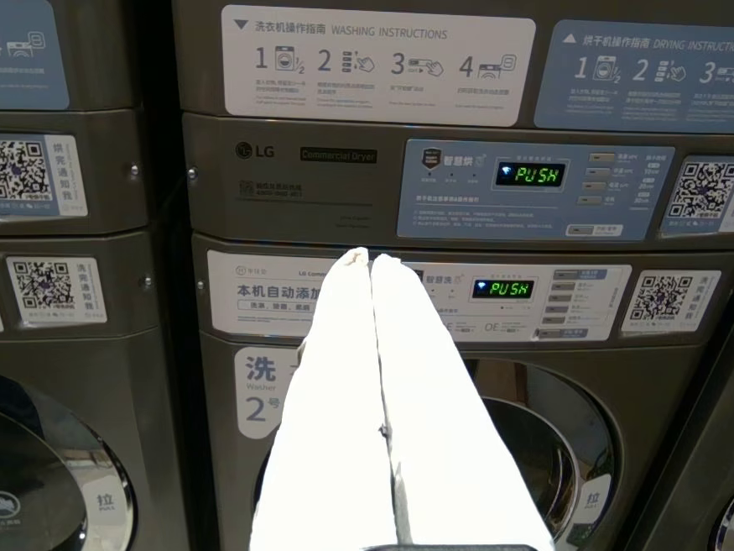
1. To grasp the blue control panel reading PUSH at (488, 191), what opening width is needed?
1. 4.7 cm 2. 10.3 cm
2. 10.3 cm
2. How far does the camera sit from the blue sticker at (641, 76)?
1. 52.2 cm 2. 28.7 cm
1. 52.2 cm
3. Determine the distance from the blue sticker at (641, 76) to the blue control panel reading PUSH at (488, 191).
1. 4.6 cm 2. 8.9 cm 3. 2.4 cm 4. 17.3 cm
4. 17.3 cm
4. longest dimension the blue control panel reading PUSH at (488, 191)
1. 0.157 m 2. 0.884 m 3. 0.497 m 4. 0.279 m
4. 0.279 m
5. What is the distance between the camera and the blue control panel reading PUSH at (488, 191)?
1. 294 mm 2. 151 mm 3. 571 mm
3. 571 mm
